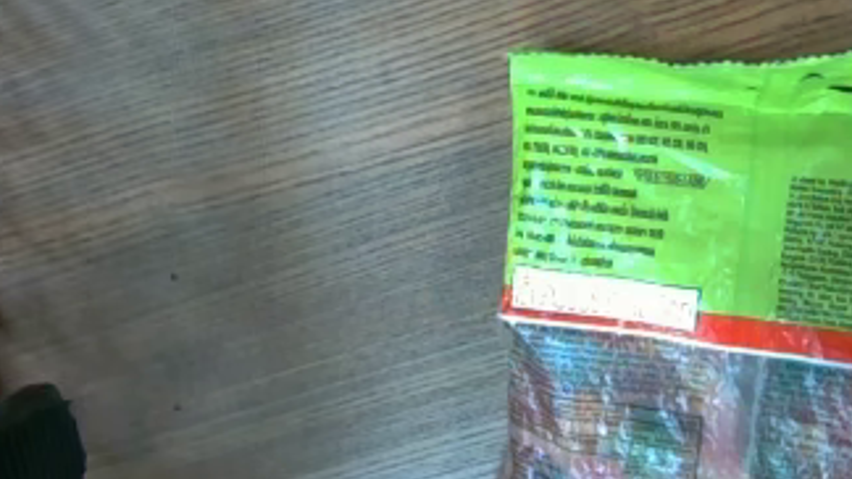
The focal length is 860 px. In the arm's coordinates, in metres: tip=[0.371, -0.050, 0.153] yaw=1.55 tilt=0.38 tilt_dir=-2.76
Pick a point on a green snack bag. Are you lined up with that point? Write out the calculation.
Green snack bag: pixel (766, 206)
Spot straight below the gripper: (585, 204)
Error right in the picture ≈ 0.046 m
Error up in the picture ≈ 0.001 m
Picture right, in the arm's axes = (cos(yaw), sin(yaw)) = (cos(1.55), sin(1.55)) = (0.021, 1.000)
Picture up, in the arm's axes = (-sin(yaw), cos(yaw)) = (-1.000, 0.021)
Move = error right * picture right + error up * picture up = 0.046 * (0.021, 1.000) + 0.001 * (-1.000, 0.021) = (0.000, 0.046) m
New position = tip + move = (0.371, -0.050) + (0.000, 0.046) = (0.371, -0.004) m
Length of the move = sqrt(0.000^2 + 0.046^2) = 0.046 m
Lined up (within 0.02 m)? 0.046 >= 0.02, so no
